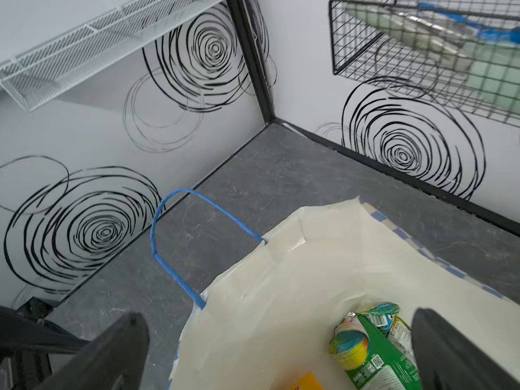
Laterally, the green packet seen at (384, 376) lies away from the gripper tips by 13.8 cm to the right.
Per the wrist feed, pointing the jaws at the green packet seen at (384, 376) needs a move down.
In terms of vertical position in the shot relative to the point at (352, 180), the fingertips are further down.
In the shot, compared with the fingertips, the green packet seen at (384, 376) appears lower.
